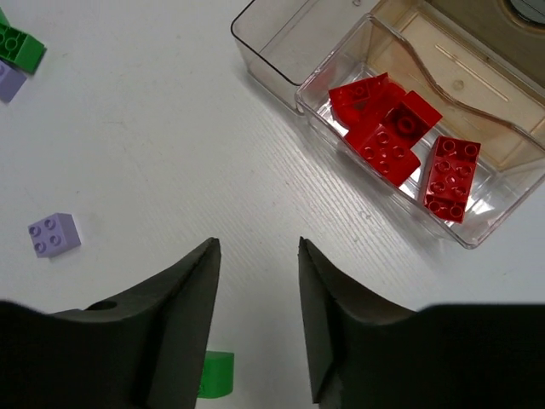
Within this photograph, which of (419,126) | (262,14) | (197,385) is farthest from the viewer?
(262,14)

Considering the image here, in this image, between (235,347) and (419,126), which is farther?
(235,347)

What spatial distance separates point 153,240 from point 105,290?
66 mm

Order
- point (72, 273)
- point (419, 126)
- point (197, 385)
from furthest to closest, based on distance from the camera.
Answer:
point (72, 273)
point (419, 126)
point (197, 385)

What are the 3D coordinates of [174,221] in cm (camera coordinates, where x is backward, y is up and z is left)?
(-30.5, -1.1, 9.0)

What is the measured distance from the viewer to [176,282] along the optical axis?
0.093 m

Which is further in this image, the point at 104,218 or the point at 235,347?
the point at 104,218

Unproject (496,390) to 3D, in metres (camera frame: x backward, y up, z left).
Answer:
(-0.030, -0.016, -0.020)

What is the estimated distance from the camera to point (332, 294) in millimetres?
86

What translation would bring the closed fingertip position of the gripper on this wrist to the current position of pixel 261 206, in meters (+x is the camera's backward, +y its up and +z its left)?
(-0.147, 0.019, 0.003)

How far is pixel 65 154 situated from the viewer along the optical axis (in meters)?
0.327

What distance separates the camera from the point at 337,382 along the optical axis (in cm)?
6.5

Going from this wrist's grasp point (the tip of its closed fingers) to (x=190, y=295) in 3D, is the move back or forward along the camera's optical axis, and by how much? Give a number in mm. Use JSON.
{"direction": "back", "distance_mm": 57}

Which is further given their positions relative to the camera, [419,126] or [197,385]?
[419,126]

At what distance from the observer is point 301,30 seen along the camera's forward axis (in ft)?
1.011

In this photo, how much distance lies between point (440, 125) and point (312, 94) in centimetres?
11.3

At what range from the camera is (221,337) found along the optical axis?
0.949 feet

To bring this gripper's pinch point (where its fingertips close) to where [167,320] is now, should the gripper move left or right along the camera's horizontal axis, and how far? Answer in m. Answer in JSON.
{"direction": "left", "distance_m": 0.016}

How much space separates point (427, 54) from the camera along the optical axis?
290 mm

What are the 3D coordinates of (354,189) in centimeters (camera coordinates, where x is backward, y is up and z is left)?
(-28.8, 1.7, -7.1)

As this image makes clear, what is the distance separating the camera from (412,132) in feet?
0.843

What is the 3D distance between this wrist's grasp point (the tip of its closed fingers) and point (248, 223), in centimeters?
14.8

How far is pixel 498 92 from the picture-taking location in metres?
0.279

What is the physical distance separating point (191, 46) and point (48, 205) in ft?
0.684

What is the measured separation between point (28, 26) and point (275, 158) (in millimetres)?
301

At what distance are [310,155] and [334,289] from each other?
0.218m

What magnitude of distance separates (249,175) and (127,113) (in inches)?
5.39
